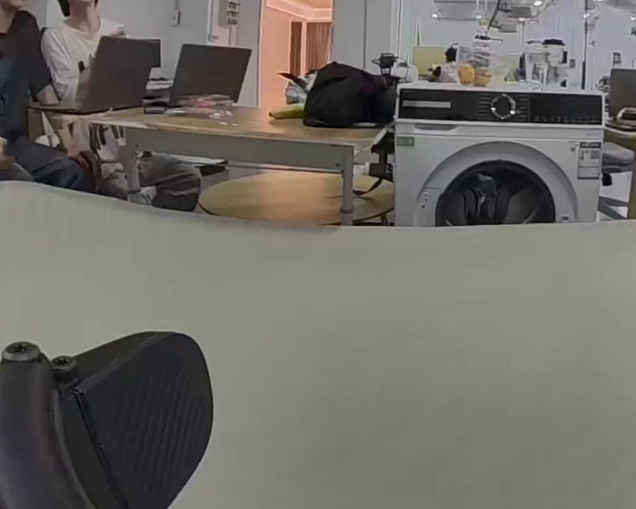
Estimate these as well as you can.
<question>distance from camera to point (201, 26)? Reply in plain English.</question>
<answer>Point (201, 26) sits 18 ft from the camera.</answer>
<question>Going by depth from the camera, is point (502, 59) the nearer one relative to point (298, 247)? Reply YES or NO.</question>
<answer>NO</answer>
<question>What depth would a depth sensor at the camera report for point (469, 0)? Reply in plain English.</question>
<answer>From where the picture was taken, point (469, 0) is about 22 ft away.</answer>
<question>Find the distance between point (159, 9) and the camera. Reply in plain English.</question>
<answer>Looking through the camera, point (159, 9) is about 17 ft away.</answer>
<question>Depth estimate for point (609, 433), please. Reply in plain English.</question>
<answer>The depth of point (609, 433) is 1 ft.</answer>
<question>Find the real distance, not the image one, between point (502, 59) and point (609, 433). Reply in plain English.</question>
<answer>Point (502, 59) and point (609, 433) are 4 ft apart.</answer>
